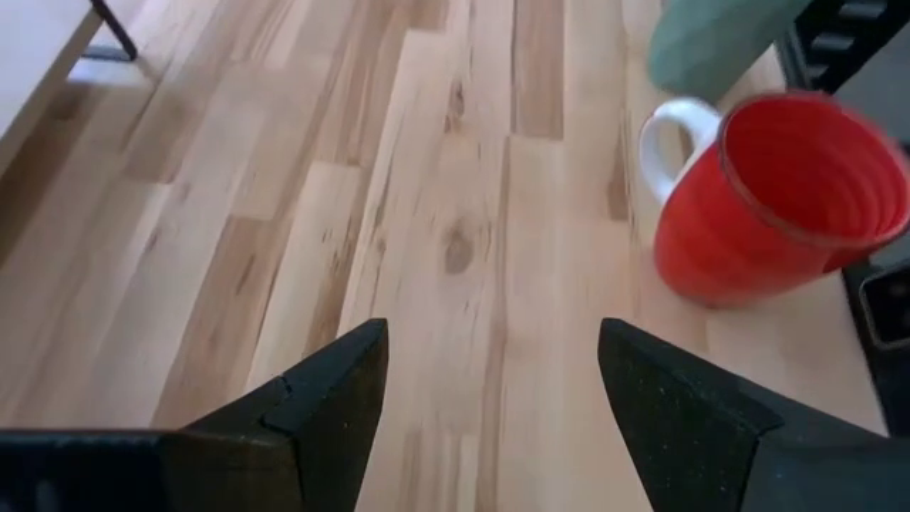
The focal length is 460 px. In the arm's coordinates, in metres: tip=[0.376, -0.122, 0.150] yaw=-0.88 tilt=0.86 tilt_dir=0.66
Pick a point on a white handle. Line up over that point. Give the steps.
White handle: at (684, 111)
Where the gripper would land: (465, 438)
Gap right in the picture ≈ 0.110 m
Gap up in the picture ≈ 0.148 m
Picture right, in the arm's axes = (cos(yaw), sin(yaw)) = (cos(-0.88), sin(-0.88)) = (0.637, -0.771)
Picture up, in the arm's axes = (-sin(yaw), cos(yaw)) = (0.771, 0.637)
Move = gap right * picture right + gap up * picture up = 0.110 * (0.637, -0.771) + 0.148 * (0.771, 0.637) = (0.184, 0.009) m
New position = tip + move = (0.376, -0.122) + (0.184, 0.009) = (0.560, -0.113) m
Length of the move = sqrt(0.184^2 + 0.009^2) = 0.184 m
Lined up before moving (within 0.02 m)? 0.184 >= 0.02, so no
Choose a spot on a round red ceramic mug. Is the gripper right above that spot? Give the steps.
Round red ceramic mug: at (785, 198)
Where the gripper would land: (465, 438)
Gap right in the picture ≈ 0.180 m
Gap up in the picture ≈ 0.120 m
Picture right, in the arm's axes = (cos(yaw), sin(yaw)) = (cos(-0.88), sin(-0.88)) = (0.637, -0.771)
Picture up, in the arm's axes = (-sin(yaw), cos(yaw)) = (0.771, 0.637)
Move = gap right * picture right + gap up * picture up = 0.180 * (0.637, -0.771) + 0.120 * (0.771, 0.637) = (0.207, -0.062) m
New position = tip + move = (0.376, -0.122) + (0.207, -0.062) = (0.583, -0.184) m
Length of the move = sqrt(0.207^2 + (-0.062)^2) = 0.216 m
Lined up (within 0.02 m)? 0.216 >= 0.02, so no
